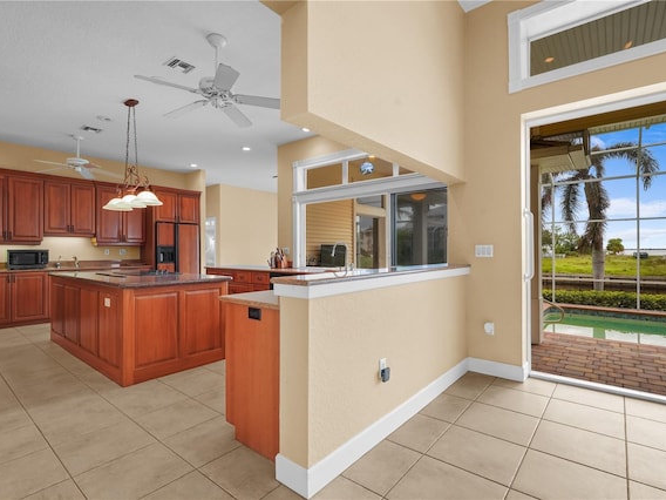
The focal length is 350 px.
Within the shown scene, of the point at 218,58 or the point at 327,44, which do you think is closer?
the point at 327,44

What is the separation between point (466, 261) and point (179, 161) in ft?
21.5

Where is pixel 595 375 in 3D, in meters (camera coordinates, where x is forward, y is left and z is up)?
(3.35, -2.54, -1.21)

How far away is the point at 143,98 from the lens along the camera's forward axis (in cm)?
441

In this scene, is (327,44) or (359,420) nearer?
(327,44)

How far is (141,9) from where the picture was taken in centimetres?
282

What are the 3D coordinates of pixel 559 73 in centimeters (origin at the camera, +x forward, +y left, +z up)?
(290, -191, 148)

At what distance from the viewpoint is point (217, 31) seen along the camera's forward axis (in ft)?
10.2

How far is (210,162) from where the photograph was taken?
763 centimetres

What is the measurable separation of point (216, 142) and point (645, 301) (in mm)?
9245

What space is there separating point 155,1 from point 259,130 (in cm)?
299

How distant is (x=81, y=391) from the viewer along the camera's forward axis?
302cm

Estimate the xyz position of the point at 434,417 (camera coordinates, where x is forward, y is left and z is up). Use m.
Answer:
(2.47, -0.73, -1.20)

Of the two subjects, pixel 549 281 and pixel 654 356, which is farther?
pixel 549 281

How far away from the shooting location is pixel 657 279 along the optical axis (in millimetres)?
7050

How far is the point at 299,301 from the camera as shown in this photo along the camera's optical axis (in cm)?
173

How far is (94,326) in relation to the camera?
3.60 metres

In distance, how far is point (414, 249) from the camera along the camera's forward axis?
4.98 meters

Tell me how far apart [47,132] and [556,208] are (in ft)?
33.5

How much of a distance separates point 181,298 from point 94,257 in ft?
16.8

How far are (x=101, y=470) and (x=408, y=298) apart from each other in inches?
82.6

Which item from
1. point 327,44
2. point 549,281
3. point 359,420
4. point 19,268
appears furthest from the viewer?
point 549,281

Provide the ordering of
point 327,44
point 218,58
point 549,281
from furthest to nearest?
point 549,281, point 218,58, point 327,44
